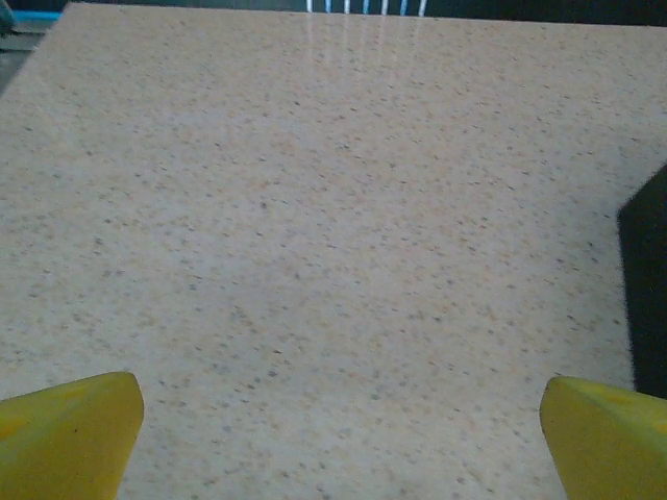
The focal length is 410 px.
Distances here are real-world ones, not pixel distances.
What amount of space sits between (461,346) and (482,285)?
0.041 meters

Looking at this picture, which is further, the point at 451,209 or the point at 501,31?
the point at 501,31

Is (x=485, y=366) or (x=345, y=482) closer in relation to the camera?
(x=345, y=482)

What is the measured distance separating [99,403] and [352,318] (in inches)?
6.20

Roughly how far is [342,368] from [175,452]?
0.289 feet

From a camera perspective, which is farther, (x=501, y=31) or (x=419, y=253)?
(x=501, y=31)

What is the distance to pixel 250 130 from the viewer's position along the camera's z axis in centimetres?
30.7

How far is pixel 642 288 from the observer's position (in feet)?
0.734

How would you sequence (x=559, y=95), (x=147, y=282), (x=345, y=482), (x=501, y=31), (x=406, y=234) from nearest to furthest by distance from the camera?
1. (x=345, y=482)
2. (x=147, y=282)
3. (x=406, y=234)
4. (x=559, y=95)
5. (x=501, y=31)

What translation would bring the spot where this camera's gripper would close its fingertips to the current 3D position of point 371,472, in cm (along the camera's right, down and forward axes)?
(1.6, 6.8, 9.2)

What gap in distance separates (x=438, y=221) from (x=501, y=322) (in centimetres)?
7.5

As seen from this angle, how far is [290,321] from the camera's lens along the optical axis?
0.736ft

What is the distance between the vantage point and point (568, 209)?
10.71 inches

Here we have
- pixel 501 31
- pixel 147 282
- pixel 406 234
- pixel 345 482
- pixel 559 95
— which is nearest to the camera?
pixel 345 482

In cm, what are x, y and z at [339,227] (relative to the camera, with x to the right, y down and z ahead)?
(0.4, -1.4, 26.0)

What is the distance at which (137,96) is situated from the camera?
0.326 m

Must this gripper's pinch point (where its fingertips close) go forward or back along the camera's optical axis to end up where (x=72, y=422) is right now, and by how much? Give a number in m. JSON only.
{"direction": "back", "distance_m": 0.021}

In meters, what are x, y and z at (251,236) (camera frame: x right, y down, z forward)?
(-0.051, -0.008, 0.254)

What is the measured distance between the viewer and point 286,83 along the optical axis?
0.339 metres

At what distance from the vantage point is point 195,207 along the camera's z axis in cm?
26.6

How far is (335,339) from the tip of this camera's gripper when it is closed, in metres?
0.127

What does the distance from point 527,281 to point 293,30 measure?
12.19 inches

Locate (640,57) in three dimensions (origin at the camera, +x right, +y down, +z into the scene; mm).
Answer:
(284, -178, 372)

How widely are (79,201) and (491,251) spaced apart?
26.9 cm

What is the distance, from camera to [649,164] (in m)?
0.297

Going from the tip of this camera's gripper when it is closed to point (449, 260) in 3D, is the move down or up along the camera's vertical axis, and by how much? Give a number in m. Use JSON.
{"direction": "up", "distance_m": 0.027}

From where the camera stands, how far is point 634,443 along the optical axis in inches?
2.56
